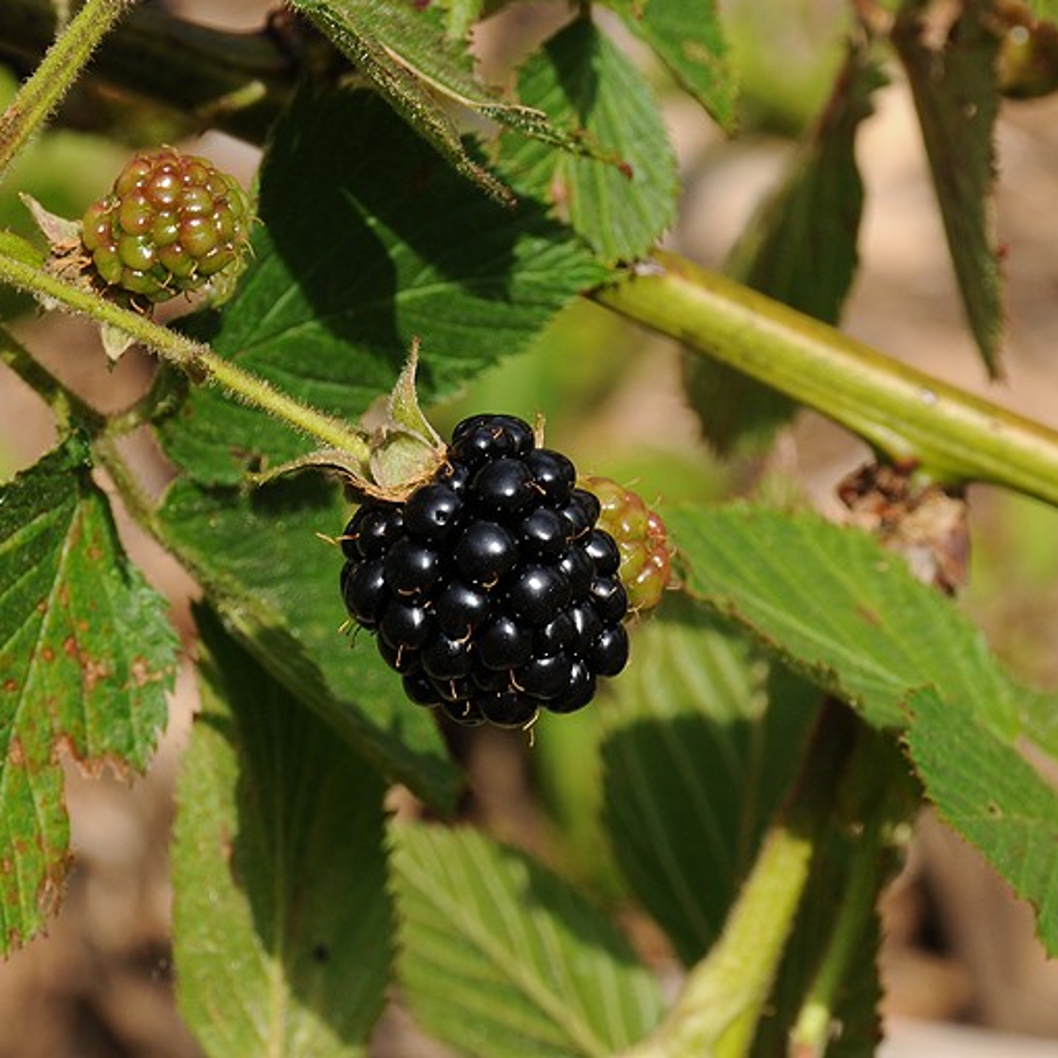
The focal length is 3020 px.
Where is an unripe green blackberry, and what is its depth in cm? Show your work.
Pixel: (166, 227)
Edges: (88, 254), (249, 200)
Span in pixels = √((249 - 88)² + (254 - 200)²) = 170 px
Real span ≈ 1.2 cm
Distance = focal length · real span / span in pixels = 3020 · 1.2 / 170 = 21.3 cm
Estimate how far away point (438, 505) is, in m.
0.21
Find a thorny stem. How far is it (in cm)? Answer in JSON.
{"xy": [135, 332], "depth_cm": 21.5}
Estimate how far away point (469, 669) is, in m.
0.22
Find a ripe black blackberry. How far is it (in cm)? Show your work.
Pixel: (492, 581)
Edges: (447, 444), (538, 710)
Span in pixels = √((538 - 447)² + (710 - 444)²) = 281 px
Real span ≈ 2.0 cm
Distance = focal length · real span / span in pixels = 3020 · 2.0 / 281 = 21.5 cm
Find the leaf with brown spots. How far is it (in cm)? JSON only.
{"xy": [19, 691], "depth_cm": 23.2}
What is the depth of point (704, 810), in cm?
32.0
